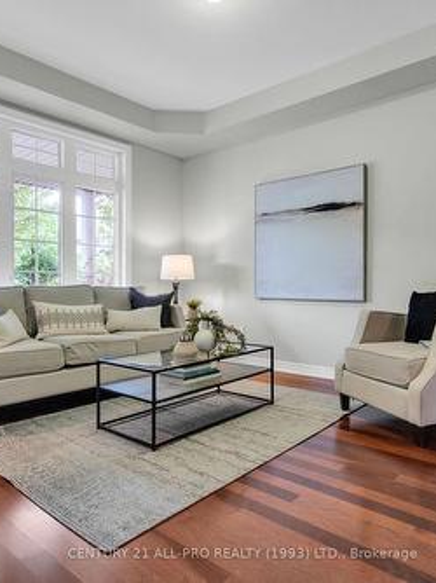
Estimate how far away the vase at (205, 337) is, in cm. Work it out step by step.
Endpoints: (204, 321), (204, 353)
Real size: about 21.1 cm
Apparent size = 353 - 321 = 32 px
Focal length: about 430 px
Depth = focal length * real size / apparent size = 430 * 21.1 / 32 = 283.5 cm
